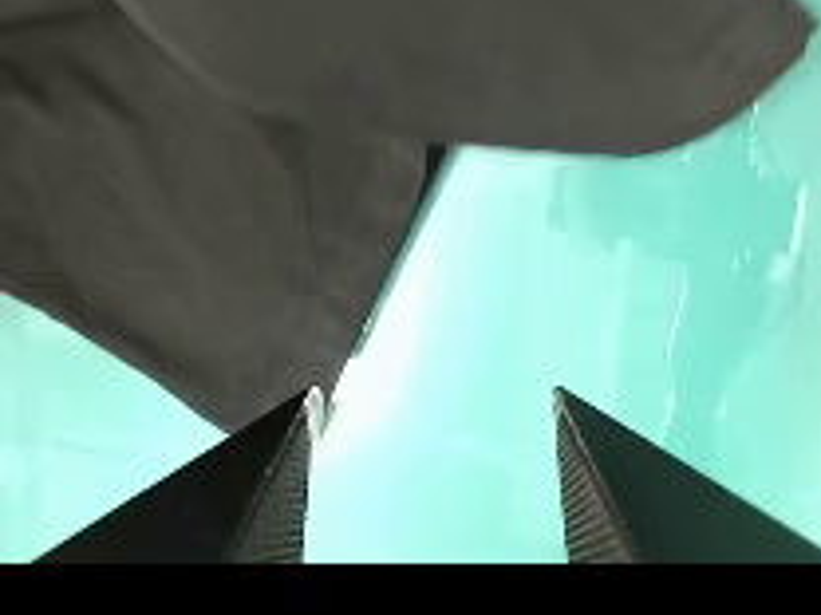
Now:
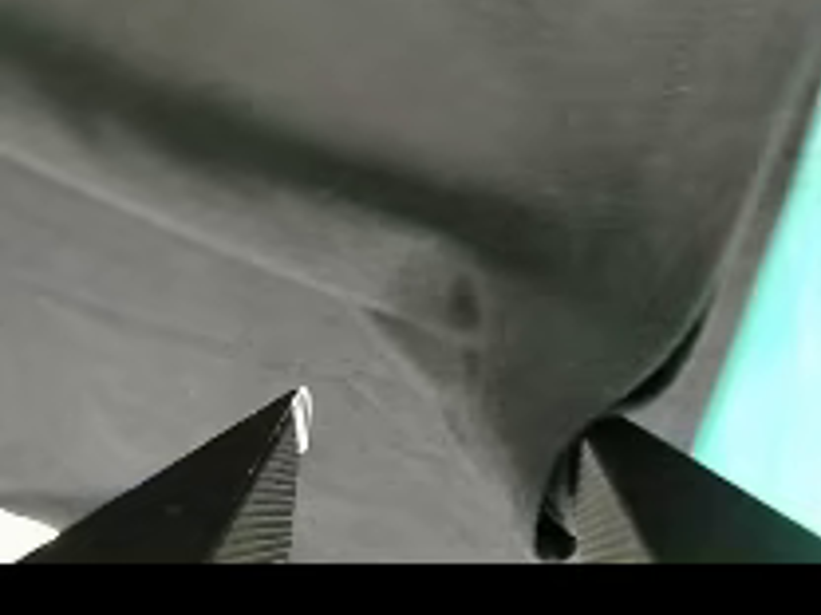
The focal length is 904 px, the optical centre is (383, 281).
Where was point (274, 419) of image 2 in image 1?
on the gripper
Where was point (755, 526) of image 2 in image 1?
on the gripper
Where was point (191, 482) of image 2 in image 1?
on the gripper
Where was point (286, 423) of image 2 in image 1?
on the gripper
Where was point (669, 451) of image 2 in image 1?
on the gripper
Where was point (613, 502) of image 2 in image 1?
on the gripper
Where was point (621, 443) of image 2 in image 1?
on the gripper
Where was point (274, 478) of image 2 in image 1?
on the gripper
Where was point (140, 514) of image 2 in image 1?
on the gripper
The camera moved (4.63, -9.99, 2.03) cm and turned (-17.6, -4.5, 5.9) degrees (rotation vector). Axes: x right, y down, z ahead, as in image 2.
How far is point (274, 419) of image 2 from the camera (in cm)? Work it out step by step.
In image 1: it moves with the camera, so can't triangulate
Depth by eye: about 14.9 cm
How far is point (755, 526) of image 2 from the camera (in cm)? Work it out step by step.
In image 1: it moves with the camera, so can't triangulate
Depth by eye: about 11.4 cm
